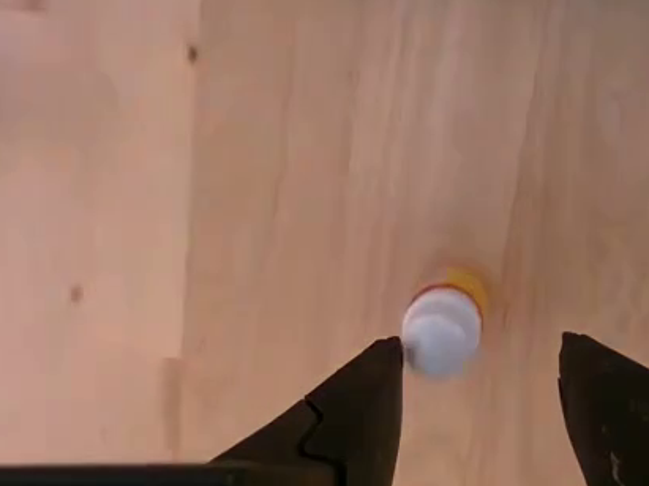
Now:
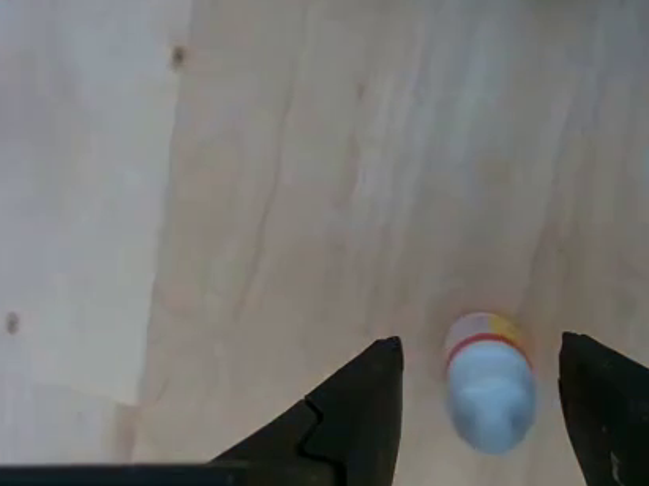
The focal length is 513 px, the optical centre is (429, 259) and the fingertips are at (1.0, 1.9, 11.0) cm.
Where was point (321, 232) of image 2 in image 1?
[323, 204]
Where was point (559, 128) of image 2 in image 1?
[528, 93]
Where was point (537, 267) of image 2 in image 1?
[515, 221]
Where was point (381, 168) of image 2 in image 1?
[371, 143]
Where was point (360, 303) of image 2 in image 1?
[361, 262]
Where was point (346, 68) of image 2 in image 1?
[336, 56]
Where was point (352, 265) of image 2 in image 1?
[352, 230]
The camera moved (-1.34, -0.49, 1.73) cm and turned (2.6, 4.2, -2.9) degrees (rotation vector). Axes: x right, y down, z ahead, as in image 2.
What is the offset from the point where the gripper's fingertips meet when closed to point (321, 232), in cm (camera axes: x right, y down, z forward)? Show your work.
Match in image 1: (323, 204)
Lens distortion: small
With the camera's turn undone = (323, 204) rotated by (-2.6, -4.2, 2.9) degrees = (286, 220)
Shift in x = 286 - 321 = -35 px
Pixels from centre = 286 - 429 = -143 px
Depth = (focal length * move right - pixels from centre * move ahead) / shift = (513 * (-1.34) - (-143) * 1.73) / (-35) = (-687.42 - (-247.39)) / (-35) = -440.03 / (-35) = 12.6 cm
Right of the camera = (x - centre x) * depth / focal length = (321 - 429) * 12.6 / 513 = -2.7 cm
Down from the camera = (y - centre y) * depth / focal length = (232 - 259) * 12.6 / 513 = -0.7 cm
Offset = (right, down, depth) - fingertips = (-2.7, -0.7, 12.6) - (1.0, 1.9, 11.0) = (-3.7, -2.6, 1.6) cm
Between the fingers? no
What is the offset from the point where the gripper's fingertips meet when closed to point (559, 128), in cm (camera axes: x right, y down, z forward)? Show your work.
Match in image 1: (528, 93)
Lens distortion: small
With the camera's turn undone = (528, 93) rotated by (-2.6, -4.2, 2.9) degrees = (496, 124)
Shift in x = 496 - 559 = -63 px
Pixels from centre = 496 - 429 = 67 px
Depth = (focal length * move right - pixels from centre * move ahead) / shift = (513 * (-1.34) - 67 * 1.73) / (-63) = (-687.42 - 115.91) / (-63) = -803.33 / (-63) = 12.8 cm
Right of the camera = (x - centre x) * depth / focal length = (559 - 429) * 12.8 / 513 = 3.2 cm
Down from the camera = (y - centre y) * depth / focal length = (128 - 259) * 12.8 / 513 = -3.3 cm
Offset = (right, down, depth) - fingertips = (3.2, -3.3, 12.8) - (1.0, 1.9, 11.0) = (2.2, -5.2, 1.8) cm
Between the fingers? no
